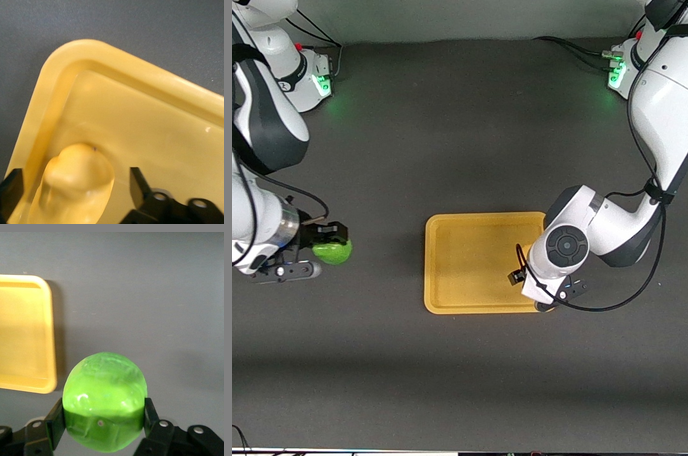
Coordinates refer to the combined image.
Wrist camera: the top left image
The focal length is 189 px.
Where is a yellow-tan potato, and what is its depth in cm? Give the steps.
Position in the image: (77, 172)
Endpoints: (42, 177), (107, 203)
Apparent size = sqrt((107 - 42)**2 + (203 - 177)**2) = 70 px
Actual size ~ 5.9 cm
Depth = focal length * actual size / apparent size = 189 * 5.9 / 70 = 15.9 cm
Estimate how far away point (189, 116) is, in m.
0.171
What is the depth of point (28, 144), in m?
0.159
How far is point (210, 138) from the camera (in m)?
0.176
